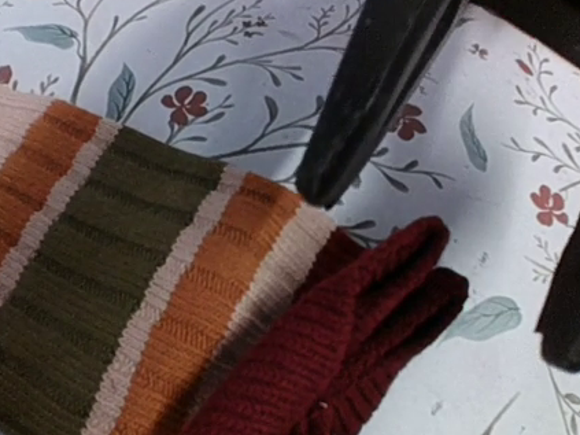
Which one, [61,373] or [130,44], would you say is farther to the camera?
[130,44]

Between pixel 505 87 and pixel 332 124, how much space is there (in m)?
0.151

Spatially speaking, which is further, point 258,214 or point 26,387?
point 258,214

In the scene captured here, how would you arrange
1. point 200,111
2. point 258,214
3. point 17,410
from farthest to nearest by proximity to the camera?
1. point 200,111
2. point 258,214
3. point 17,410

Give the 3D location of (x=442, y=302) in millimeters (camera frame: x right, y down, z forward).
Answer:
(33, 19, 98)

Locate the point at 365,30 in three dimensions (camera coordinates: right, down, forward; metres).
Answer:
(0.010, -0.026, 0.061)

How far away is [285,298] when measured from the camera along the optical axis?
107 mm

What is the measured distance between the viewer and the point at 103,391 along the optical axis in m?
0.086

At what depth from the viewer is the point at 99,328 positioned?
9.2 centimetres

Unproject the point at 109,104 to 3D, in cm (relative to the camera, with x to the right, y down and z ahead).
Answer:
(-5.7, -3.5, 13.7)

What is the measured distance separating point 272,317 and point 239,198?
31 mm

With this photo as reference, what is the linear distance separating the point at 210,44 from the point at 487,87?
11.3cm

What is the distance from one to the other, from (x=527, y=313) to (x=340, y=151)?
0.099 m

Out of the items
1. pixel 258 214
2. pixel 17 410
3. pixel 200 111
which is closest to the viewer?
pixel 17 410

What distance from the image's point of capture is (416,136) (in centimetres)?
15.5

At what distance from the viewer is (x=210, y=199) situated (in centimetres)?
11.4

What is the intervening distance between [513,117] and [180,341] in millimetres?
154

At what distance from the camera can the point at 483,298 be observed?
0.129 m

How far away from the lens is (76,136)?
0.117m

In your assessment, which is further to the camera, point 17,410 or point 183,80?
point 183,80

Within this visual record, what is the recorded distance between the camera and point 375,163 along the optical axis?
14.5 centimetres

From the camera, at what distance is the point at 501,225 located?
0.144 metres

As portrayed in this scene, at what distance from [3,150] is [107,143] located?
0.031 m
